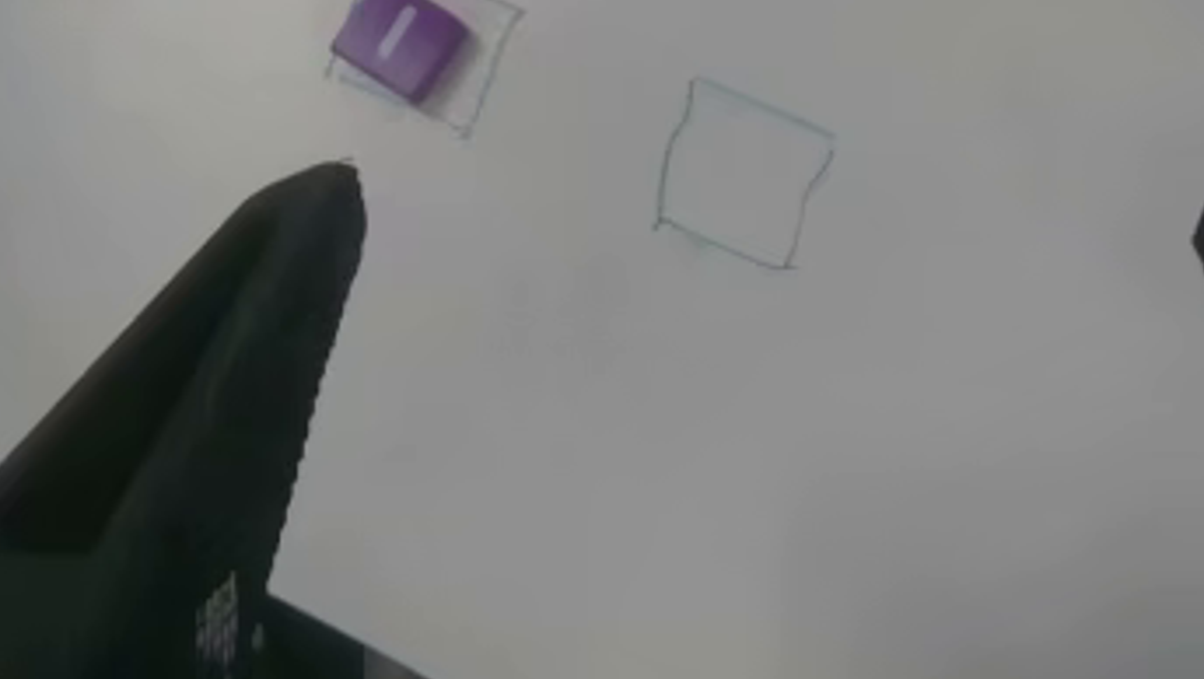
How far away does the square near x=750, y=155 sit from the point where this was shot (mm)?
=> I'd say 368 millimeters.
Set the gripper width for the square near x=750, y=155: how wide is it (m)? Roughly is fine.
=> 0.05 meters, roughly.
